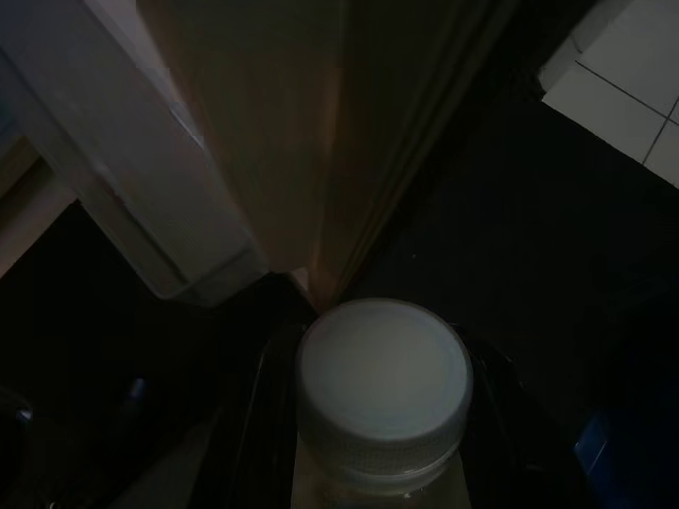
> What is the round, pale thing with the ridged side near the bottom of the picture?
It looks like a white screw cap on a bottle or jar.
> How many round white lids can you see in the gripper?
There is one round white lid.
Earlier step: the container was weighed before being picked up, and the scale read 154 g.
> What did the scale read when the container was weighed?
The scale read 154 g.
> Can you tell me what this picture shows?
It is a dim view of a round white lid held between dark gripper fingers, with a brownish upright panel behind it, a dark surface around it and some white tiles in the top right corner.
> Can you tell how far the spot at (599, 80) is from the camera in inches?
30.9 in.
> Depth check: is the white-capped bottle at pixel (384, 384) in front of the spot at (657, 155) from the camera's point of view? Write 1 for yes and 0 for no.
1
